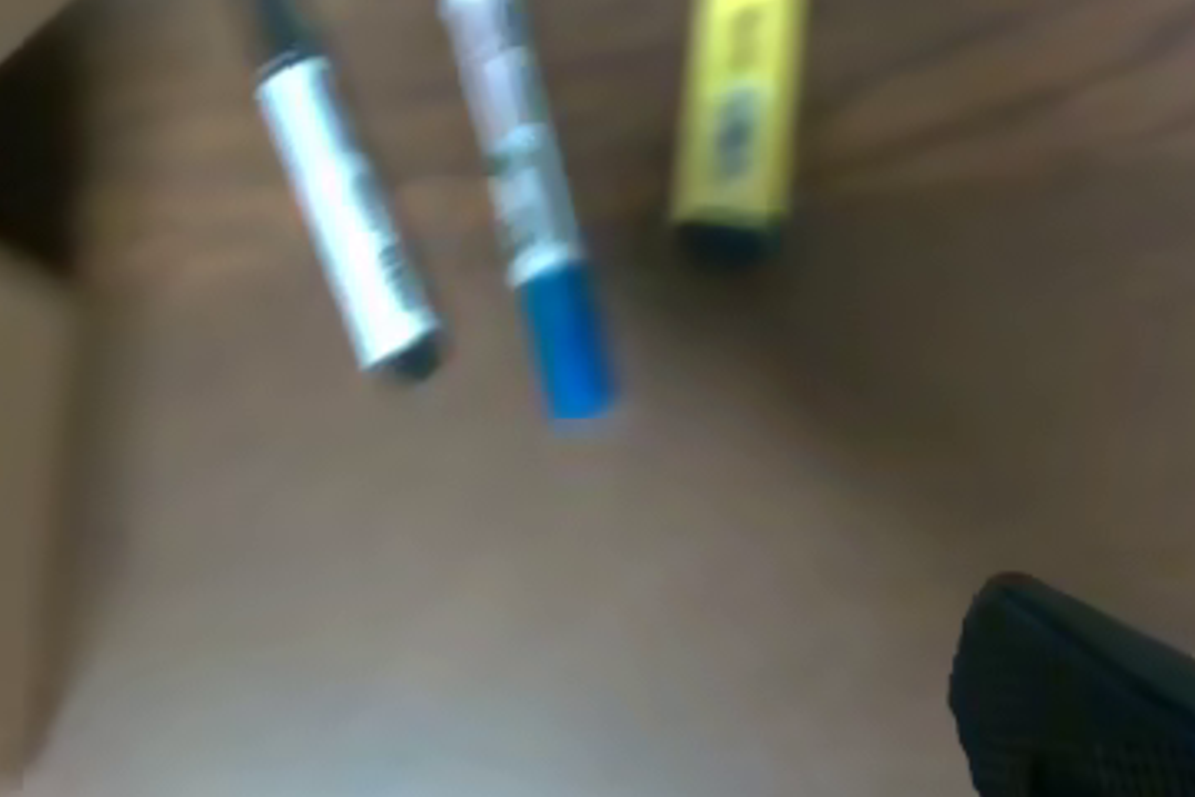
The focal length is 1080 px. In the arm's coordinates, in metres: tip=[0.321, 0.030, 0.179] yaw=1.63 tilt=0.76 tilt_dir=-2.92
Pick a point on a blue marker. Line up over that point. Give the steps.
Blue marker: pixel (482, 4)
Going straight down, the gripper lands at: (556, 639)
Gap right in the image ≈ -0.016 m
Gap up in the image ≈ 0.176 m
Image right, in the arm's axes = (cos(yaw), sin(yaw)) = (cos(1.63), sin(1.63)) = (-0.059, 0.998)
Image up, in the arm's axes = (-sin(yaw), cos(yaw)) = (-0.998, -0.059)
Move = gap right · image right + gap up · image up = -0.016 · (-0.059, 0.998) + 0.176 · (-0.998, -0.059) = (-0.175, -0.026) m
New position = tip + move = (0.321, 0.030) + (-0.175, -0.026) = (0.146, 0.004) m
Length of the move = √((-0.175)² + (-0.026)²) = 0.177 m
Lined up to begin with (within 0.02 m)? 0.177 ≥ 0.02, so no
